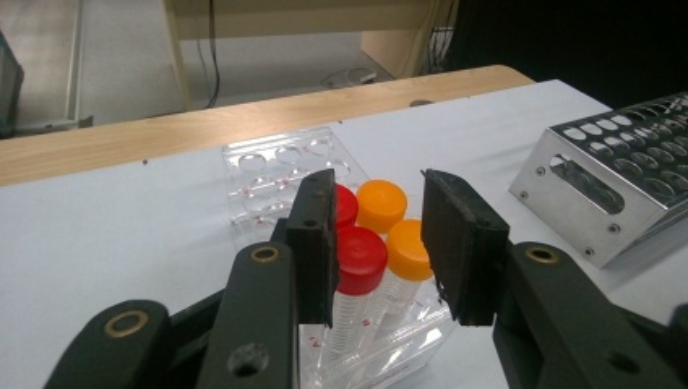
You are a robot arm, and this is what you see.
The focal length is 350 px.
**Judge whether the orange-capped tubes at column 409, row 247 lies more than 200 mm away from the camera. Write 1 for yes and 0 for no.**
0

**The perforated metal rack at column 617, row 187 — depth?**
257 mm

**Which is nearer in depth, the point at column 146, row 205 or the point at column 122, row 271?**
The point at column 122, row 271

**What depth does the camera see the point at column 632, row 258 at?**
299 mm

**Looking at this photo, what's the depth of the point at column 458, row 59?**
1430 mm

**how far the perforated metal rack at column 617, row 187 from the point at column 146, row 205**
358 mm

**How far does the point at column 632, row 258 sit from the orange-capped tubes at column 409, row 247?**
287 mm

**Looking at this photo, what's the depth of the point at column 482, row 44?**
1382 mm

